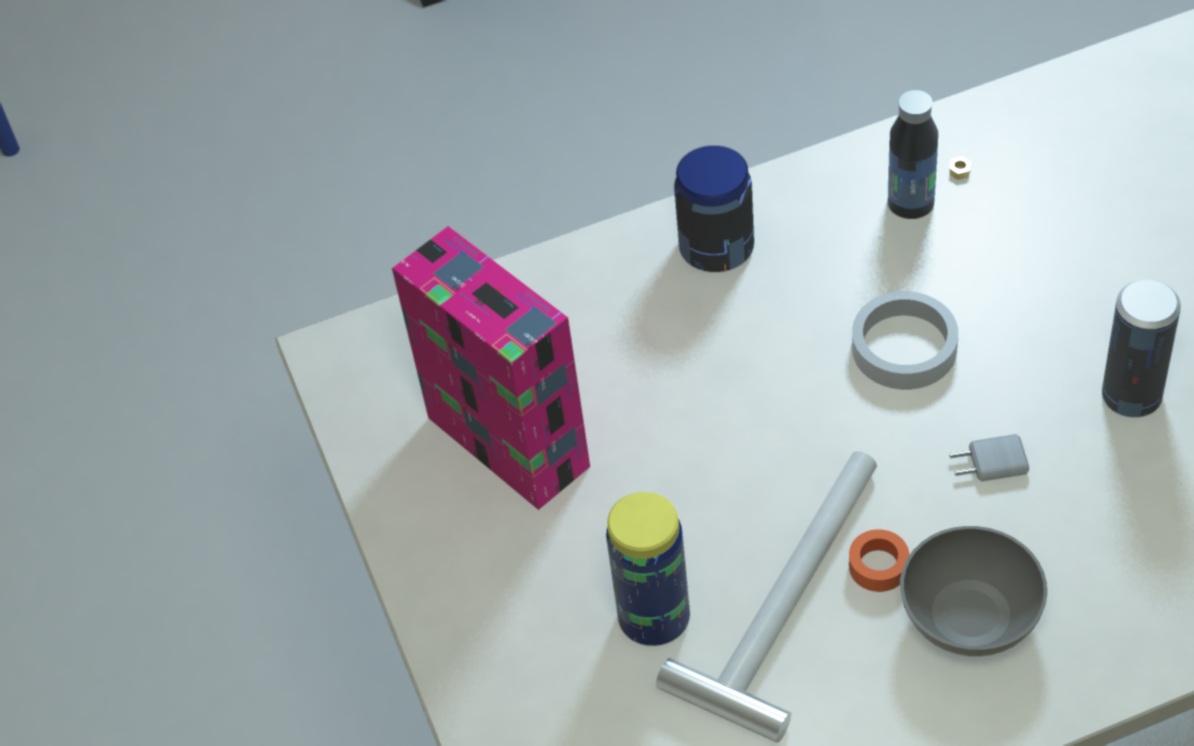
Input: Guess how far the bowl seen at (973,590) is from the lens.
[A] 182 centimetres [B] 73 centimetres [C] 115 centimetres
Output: A
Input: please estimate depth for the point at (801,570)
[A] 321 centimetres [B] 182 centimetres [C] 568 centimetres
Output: B
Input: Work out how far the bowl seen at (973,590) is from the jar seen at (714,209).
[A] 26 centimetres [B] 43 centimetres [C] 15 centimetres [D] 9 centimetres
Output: B
